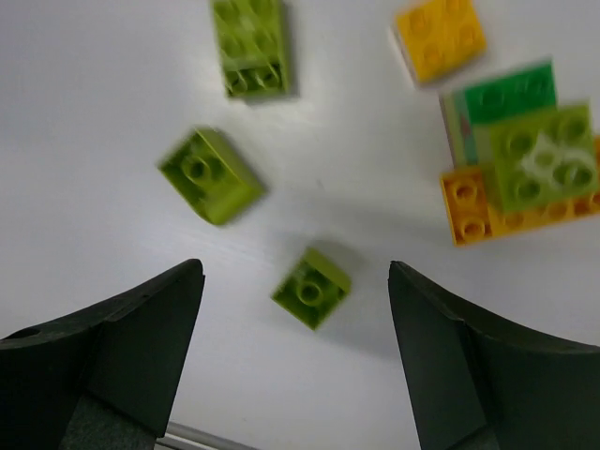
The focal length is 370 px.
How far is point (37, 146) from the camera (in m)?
0.223
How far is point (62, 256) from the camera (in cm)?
24.0
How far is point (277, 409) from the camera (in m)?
0.247
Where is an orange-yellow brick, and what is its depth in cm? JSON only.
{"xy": [441, 32], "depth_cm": 16.1}
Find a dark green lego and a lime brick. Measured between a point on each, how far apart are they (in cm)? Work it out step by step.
Dark green lego: at (315, 286), depth ≈ 19.8 cm
Lime brick: at (211, 177), depth ≈ 19.3 cm
Difference in the image plane ≈ 7.9 cm
Depth difference = 19.8 - 19.3 = 0.5 cm
Straight-line distance = √(difference in the image plane² + depth difference²) = √(7.9² + 0.5²) = 7.9 cm
